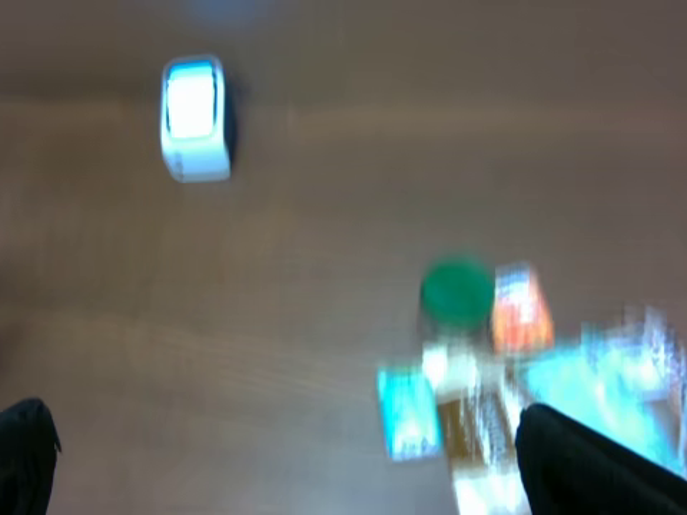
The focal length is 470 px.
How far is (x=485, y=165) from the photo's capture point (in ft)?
1.953

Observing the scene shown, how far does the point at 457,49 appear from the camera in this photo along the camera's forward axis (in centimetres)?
58.0

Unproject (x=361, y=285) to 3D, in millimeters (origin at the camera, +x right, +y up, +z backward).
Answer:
(19, -32, -538)

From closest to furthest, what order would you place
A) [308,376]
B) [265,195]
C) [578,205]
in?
[308,376], [578,205], [265,195]

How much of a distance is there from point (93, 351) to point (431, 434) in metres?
0.399

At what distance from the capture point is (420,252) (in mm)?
549

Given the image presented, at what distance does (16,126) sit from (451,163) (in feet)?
2.396

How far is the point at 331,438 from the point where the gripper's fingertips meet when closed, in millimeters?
397

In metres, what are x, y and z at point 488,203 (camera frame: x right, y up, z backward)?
(0.171, 0.064, -0.569)

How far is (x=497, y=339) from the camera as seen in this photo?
47.4cm

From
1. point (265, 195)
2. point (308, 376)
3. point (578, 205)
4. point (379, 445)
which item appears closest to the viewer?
point (379, 445)

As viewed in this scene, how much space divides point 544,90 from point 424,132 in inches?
6.12

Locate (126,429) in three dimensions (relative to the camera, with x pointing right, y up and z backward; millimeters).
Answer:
(-238, -190, -488)

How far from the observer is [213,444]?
471 millimetres

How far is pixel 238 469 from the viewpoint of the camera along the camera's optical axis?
458 mm

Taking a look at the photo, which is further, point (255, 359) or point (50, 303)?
point (50, 303)

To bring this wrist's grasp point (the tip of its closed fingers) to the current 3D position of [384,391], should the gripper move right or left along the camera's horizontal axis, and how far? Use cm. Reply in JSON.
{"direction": "right", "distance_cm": 4.8}

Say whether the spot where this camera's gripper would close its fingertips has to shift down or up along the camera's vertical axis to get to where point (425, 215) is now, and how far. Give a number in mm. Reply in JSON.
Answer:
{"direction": "up", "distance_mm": 85}

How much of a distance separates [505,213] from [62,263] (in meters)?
0.578

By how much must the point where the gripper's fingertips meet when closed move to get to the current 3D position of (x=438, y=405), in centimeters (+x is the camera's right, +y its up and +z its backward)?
(10.1, -11.0, -36.8)

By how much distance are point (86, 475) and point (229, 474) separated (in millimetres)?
161

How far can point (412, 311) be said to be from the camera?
1.696 ft

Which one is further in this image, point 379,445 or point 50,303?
point 50,303

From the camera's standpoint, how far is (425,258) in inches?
21.48

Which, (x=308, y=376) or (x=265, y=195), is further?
(x=265, y=195)

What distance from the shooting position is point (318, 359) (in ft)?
1.650

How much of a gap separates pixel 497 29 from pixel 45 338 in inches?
26.06
